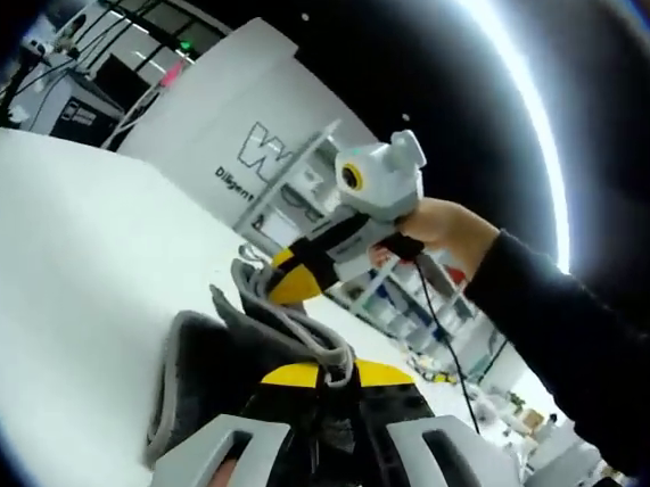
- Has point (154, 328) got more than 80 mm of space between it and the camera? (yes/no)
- Yes.
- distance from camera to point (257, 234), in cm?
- About 244.0 cm.
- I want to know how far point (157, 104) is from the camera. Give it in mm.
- About 2062 mm.
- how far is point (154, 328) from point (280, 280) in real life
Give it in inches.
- About 5.5 in.
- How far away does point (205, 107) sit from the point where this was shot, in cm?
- About 230.6 cm.
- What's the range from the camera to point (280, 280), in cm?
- About 24.1 cm.
